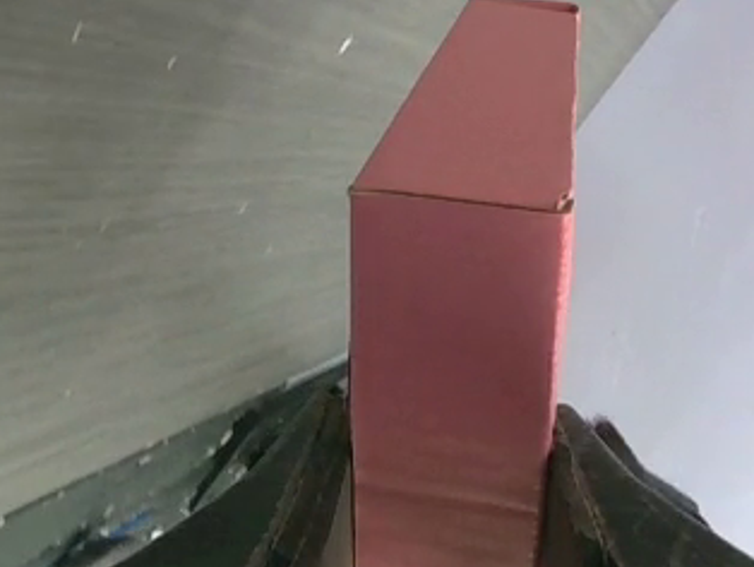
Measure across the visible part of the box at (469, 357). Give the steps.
True span: about 2.4 cm
Edge pixels: (351, 354), (560, 361)
Span in pixels = sqrt((560 - 351)^2 + (361 - 354)^2) = 209 px
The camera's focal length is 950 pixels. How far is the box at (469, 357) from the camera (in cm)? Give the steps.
Distance from the camera = focal length * true span / span in pixels = 950 * 2.4 / 209 = 10.9 cm
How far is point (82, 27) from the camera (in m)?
0.178
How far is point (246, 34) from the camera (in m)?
0.232
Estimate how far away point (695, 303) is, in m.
0.806
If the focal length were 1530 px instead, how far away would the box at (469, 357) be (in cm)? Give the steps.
Distance from the camera = focal length * true span / span in pixels = 1530 * 2.4 / 209 = 17.6 cm
